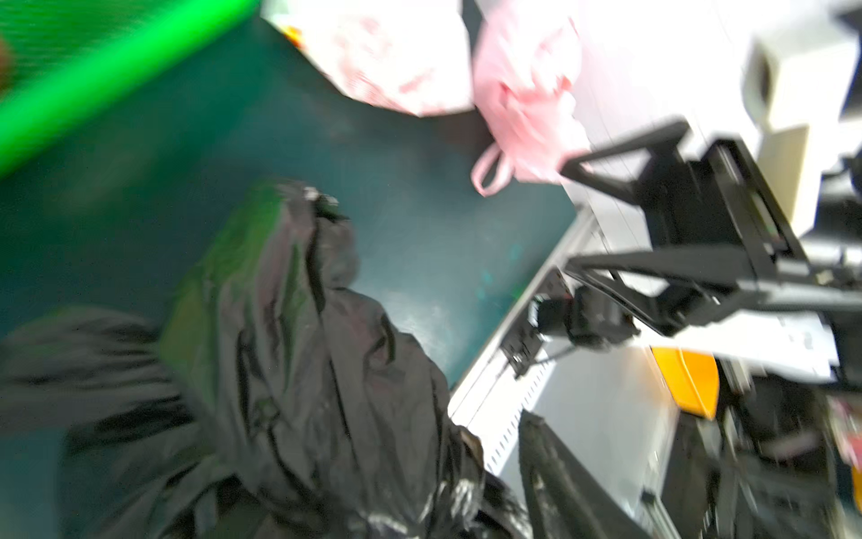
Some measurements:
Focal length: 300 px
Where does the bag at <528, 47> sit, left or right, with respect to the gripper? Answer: right
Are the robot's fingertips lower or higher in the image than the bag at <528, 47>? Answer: lower
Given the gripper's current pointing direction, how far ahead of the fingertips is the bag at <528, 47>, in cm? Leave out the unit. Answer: 39.2
